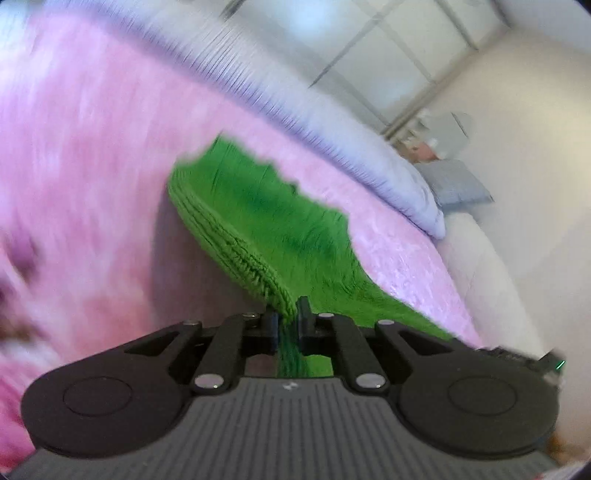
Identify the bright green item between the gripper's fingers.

It is a piece of green fabric, possibly a garment.

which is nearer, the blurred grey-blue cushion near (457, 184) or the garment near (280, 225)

The garment.

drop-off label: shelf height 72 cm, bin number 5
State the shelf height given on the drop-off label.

72 cm

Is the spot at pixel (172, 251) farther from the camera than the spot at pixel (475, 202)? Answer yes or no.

No.

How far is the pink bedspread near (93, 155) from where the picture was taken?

26.8 cm.

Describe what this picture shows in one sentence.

A black two-fingered gripper holds a piece of green fabric over a bed with a pink patterned cover, with pillows or cushions blurred in the background.

